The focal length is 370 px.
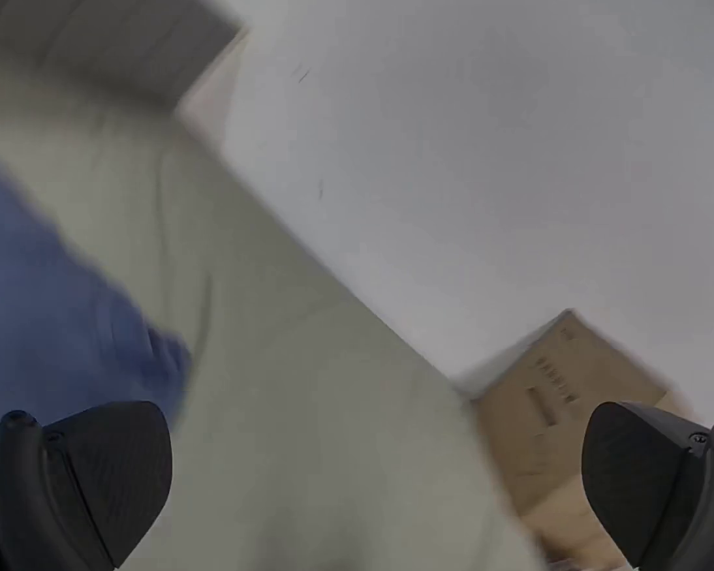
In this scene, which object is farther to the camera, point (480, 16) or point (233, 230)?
point (480, 16)

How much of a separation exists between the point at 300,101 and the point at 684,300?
1.696 metres

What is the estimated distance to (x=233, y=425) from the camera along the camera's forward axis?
463 mm

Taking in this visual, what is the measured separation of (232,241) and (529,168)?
949mm

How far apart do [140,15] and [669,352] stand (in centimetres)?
216.8

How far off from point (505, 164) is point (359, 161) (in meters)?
0.486

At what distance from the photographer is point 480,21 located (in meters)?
0.981

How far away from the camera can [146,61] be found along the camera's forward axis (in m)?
0.795

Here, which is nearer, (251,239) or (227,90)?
(251,239)

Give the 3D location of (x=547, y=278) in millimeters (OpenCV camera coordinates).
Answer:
(663, -8, 1187)

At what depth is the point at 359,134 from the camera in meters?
1.131

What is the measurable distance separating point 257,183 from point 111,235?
0.749 m

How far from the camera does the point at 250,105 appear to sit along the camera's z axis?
1.138 m

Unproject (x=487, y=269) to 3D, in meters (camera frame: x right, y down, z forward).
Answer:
(0.437, -0.048, 1.200)

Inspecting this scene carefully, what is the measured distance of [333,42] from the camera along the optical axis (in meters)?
1.054

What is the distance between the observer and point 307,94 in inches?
43.74

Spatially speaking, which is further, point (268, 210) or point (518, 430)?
point (268, 210)

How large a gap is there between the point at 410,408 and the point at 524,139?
907 millimetres

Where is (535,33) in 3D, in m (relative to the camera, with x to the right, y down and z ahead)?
(0.614, -0.849, 0.968)

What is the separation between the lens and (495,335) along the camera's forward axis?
4.122ft

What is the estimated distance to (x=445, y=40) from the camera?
1015mm
